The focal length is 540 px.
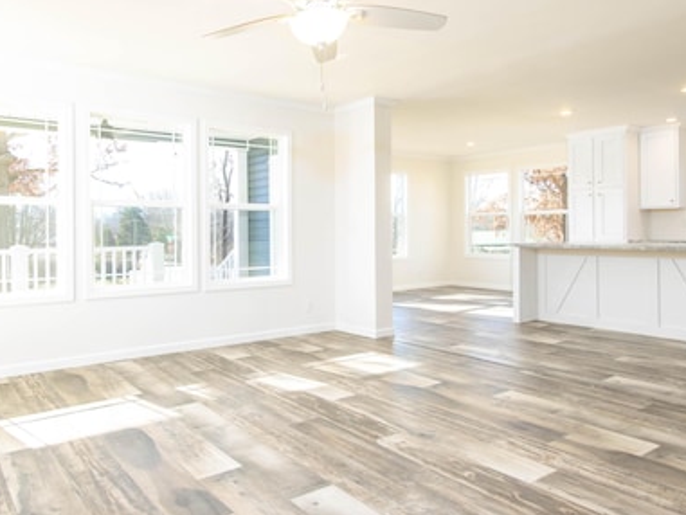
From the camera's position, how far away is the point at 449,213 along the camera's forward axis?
11.3m

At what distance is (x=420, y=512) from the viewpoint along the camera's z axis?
7.40ft

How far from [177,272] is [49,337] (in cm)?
134

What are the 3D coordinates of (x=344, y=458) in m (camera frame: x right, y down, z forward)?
(0.00, 1.02, 2.77)

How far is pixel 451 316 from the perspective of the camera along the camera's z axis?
7.42 meters

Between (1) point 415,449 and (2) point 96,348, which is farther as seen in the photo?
(2) point 96,348

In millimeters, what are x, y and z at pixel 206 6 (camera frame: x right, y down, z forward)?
(-865, -1575, 3302)

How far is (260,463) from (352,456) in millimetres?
470

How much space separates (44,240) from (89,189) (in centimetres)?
60

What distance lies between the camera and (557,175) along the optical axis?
9887 mm

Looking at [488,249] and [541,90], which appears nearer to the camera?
[541,90]

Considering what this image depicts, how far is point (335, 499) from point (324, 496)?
2.1 inches

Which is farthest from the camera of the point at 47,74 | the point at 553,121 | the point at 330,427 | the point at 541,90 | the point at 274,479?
the point at 553,121

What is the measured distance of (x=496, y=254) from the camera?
421 inches

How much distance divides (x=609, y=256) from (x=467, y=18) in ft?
12.5

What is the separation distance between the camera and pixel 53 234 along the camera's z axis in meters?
4.55

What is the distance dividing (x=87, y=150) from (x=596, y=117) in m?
6.27

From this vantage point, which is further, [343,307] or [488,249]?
[488,249]

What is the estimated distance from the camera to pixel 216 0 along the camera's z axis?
10.6ft

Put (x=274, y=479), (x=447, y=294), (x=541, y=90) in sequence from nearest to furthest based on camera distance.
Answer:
(x=274, y=479), (x=541, y=90), (x=447, y=294)

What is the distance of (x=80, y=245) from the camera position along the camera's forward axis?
4.49 metres

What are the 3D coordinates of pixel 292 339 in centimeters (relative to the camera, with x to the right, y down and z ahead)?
(-56, 87, 576)

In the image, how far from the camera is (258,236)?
19.2ft
